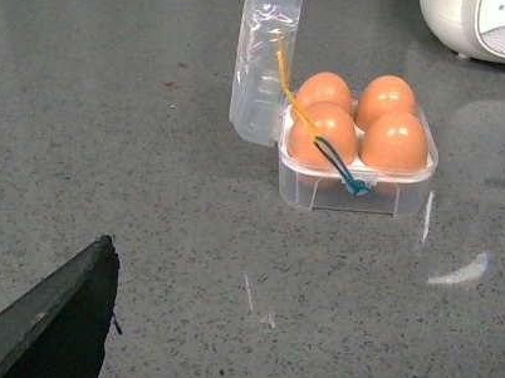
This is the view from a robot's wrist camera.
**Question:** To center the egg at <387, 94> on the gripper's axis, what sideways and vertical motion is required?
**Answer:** 6.4 cm right, 6.4 cm down

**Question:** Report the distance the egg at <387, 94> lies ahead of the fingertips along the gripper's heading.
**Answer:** 22.6 cm

